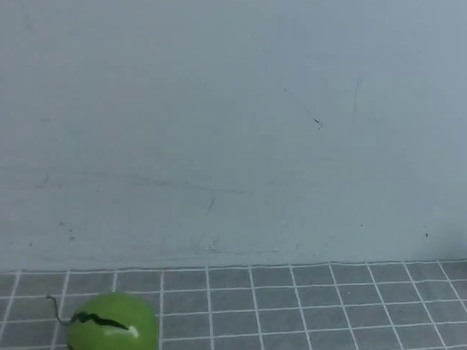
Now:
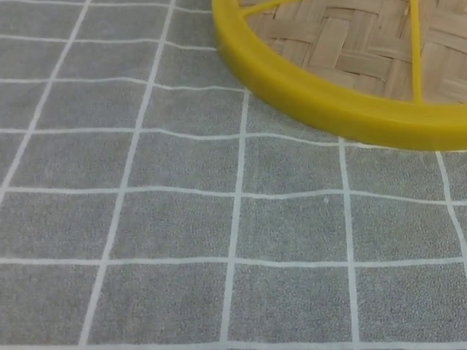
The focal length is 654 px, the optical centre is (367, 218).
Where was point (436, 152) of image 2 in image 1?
out of view
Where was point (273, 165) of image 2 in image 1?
out of view
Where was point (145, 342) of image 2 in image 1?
out of view
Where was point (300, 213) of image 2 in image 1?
out of view
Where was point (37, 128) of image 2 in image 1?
out of view
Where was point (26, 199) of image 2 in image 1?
out of view
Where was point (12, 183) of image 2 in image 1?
out of view
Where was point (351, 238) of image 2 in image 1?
out of view
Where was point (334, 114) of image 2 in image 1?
out of view
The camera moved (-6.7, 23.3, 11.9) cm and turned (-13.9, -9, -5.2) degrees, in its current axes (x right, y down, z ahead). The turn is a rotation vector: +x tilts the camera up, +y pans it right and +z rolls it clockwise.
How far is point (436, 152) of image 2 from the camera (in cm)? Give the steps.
Match in image 1: out of view, so can't triangulate
Depth ≈ 32.5 cm
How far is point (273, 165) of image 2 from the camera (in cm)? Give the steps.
Match in image 1: out of view, so can't triangulate
Depth ≈ 30.6 cm
